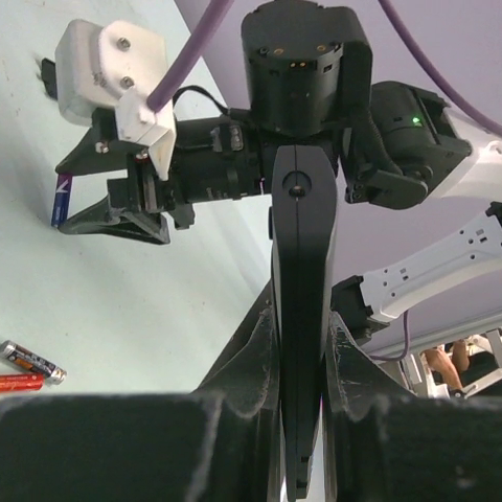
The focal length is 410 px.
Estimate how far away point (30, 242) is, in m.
0.291
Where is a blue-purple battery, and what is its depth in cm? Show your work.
Position in the image: (63, 188)
Edge pixels: (58, 226), (65, 173)
Size in pixels = sqrt((65 - 58)**2 + (226 - 173)**2) = 53 px
True size ~ 4.1 cm
Distance = focal length * true size / size in pixels = 410 * 4.1 / 53 = 31.7 cm
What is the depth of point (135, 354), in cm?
34.1
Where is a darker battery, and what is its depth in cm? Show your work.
Position in the image: (9, 350)
Edge pixels: (0, 345), (63, 380)
Size in pixels = sqrt((63 - 0)**2 + (380 - 345)**2) = 72 px
True size ~ 4.3 cm
Distance = focal length * true size / size in pixels = 410 * 4.3 / 72 = 24.5 cm
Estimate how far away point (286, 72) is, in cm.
21.0
